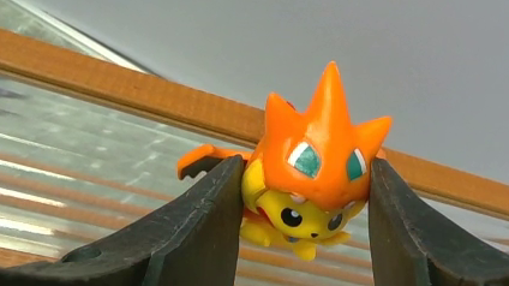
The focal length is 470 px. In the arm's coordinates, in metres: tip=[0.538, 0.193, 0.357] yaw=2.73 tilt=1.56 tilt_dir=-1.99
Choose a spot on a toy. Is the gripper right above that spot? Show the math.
Toy: pixel (307, 170)
Where the gripper would land: (304, 169)
Offset right in the image: about -0.005 m
Offset up in the image: about -0.010 m
Image right, in the arm's axes = (cos(yaw), sin(yaw)) = (cos(2.73), sin(2.73)) = (-0.916, 0.400)
Image up, in the arm's axes = (-sin(yaw), cos(yaw)) = (-0.400, -0.916)
Move = offset right * image right + offset up * image up = -0.005 * (-0.916, 0.400) + (-0.010) * (-0.400, -0.916) = (0.009, 0.007) m
Target = tip + move = (0.538, 0.193) + (0.009, 0.007) = (0.547, 0.200) m
Distance to move = sqrt(0.009^2 + 0.007^2) = 0.011 m
Lined up (within 0.02 m)? 0.011 < 0.02, so yes
